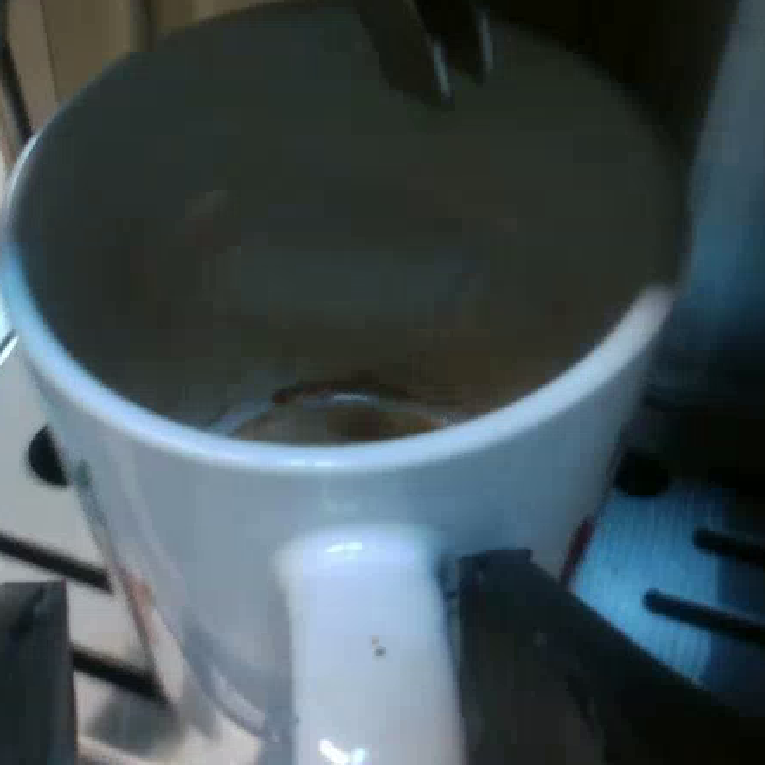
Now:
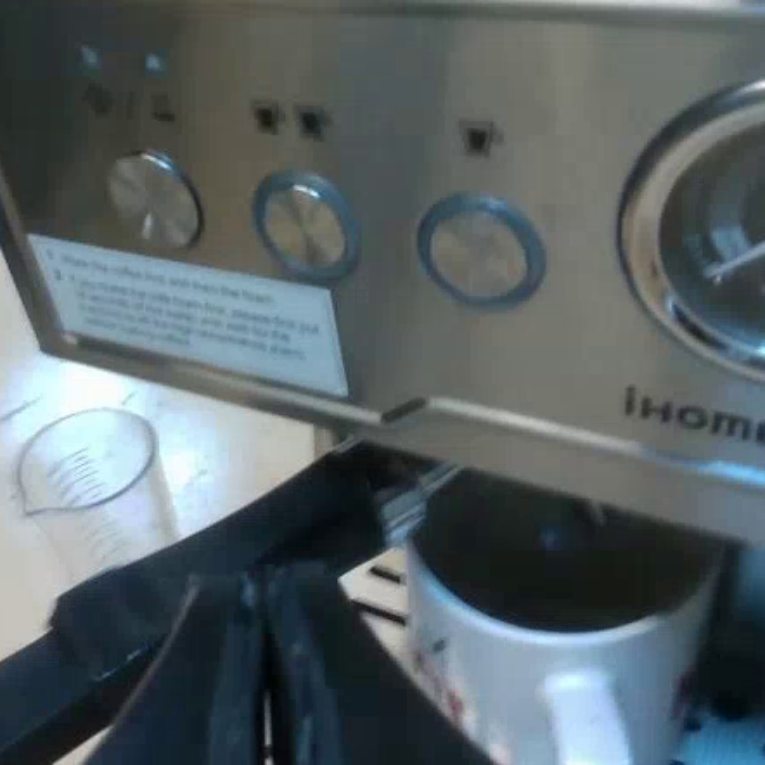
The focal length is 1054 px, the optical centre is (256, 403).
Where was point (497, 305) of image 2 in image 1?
out of view
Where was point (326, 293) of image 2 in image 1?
out of view
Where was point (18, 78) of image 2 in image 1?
out of view
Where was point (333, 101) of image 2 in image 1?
out of view
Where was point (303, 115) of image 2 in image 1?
out of view
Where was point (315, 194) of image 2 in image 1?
out of view
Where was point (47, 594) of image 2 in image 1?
out of view
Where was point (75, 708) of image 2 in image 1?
out of view
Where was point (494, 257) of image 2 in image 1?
out of view
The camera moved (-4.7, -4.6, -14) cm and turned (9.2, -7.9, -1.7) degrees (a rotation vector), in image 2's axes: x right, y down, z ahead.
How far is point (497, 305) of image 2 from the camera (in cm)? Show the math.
In image 1: out of view, so can't triangulate
Depth ≈ 16.6 cm
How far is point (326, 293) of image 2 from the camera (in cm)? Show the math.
In image 1: out of view, so can't triangulate
Depth ≈ 18.2 cm
